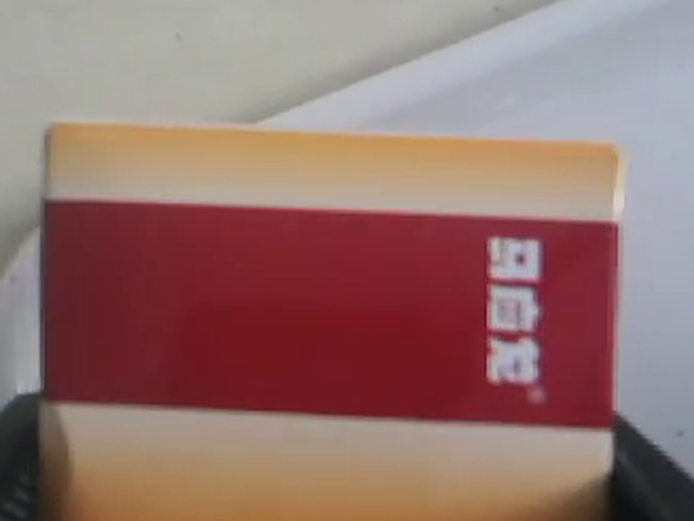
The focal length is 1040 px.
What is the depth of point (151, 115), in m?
0.189
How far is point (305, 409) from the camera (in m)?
0.101
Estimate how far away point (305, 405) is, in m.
0.101
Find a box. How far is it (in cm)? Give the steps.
Position in the image: (331, 348)
Edge pixels: (42, 434), (611, 454)
Apparent size = sqrt((611 - 42)^2 + (454 - 434)^2) = 569 px
Actual size: about 5.6 cm
Depth = focal length * actual size / apparent size = 1040 * 5.6 / 569 = 10.2 cm
